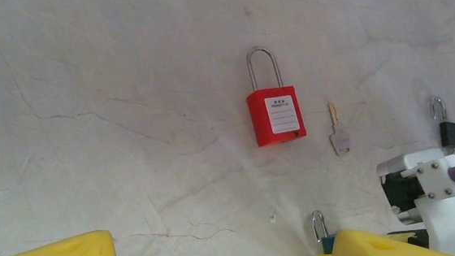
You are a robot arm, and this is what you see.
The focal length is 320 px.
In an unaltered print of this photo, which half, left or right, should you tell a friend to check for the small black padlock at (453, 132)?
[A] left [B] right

[B] right

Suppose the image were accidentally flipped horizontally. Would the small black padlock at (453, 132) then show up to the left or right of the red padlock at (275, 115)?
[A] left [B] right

[A] left

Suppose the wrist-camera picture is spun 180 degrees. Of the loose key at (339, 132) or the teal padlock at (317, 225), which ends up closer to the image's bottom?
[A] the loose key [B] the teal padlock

[A] the loose key

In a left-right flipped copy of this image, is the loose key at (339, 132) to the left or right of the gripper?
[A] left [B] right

[A] left

